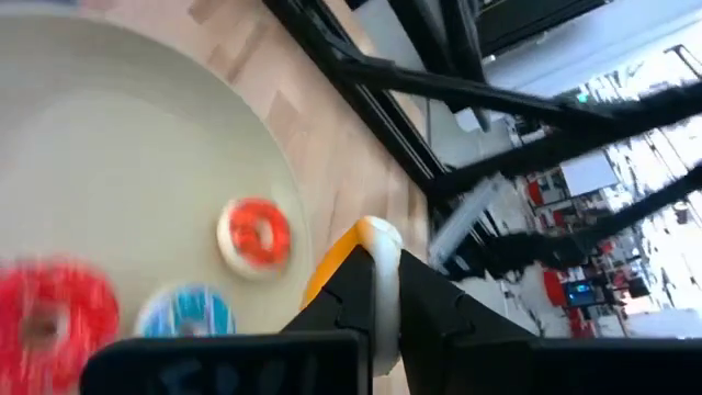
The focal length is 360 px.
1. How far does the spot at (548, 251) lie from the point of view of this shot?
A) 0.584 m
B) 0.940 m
A)
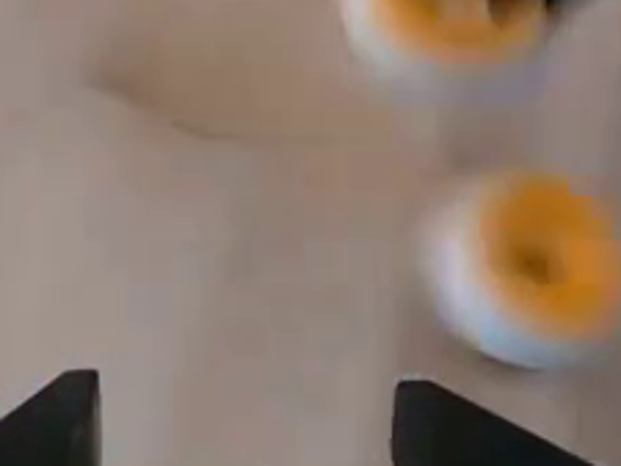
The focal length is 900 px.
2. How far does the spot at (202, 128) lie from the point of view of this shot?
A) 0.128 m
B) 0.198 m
B)
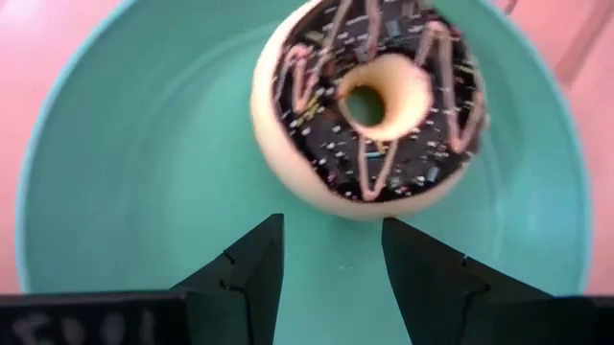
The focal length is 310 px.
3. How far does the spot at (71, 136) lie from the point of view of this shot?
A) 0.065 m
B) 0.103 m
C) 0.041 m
B)
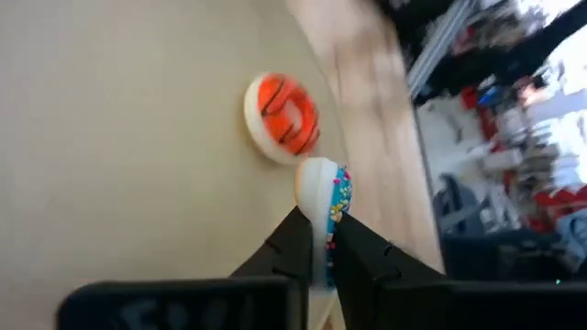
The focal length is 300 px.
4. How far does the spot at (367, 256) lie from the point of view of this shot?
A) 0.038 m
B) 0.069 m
B)
